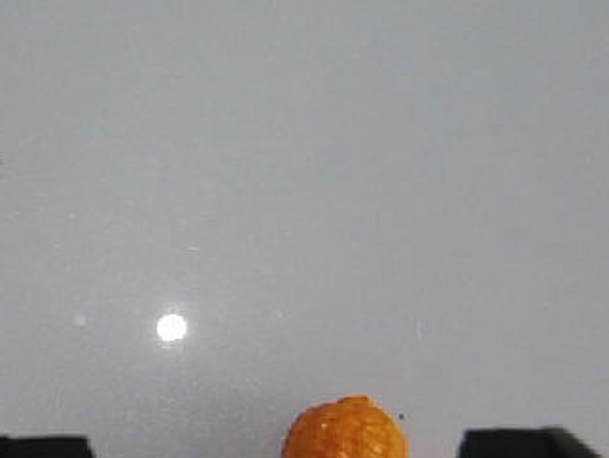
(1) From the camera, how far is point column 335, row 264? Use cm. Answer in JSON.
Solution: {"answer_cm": 41.5}
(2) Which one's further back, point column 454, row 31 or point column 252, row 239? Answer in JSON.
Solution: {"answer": "point column 454, row 31"}
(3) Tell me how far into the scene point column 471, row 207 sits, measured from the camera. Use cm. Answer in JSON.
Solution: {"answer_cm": 43.2}
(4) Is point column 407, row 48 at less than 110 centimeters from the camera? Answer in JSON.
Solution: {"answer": true}
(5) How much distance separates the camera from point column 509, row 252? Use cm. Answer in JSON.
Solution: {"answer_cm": 41.6}
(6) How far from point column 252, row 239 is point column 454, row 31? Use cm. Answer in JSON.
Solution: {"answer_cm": 16.9}
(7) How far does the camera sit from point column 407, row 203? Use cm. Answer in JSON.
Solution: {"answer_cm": 43.4}
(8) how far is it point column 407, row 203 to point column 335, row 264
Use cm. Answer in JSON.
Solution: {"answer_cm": 4.7}
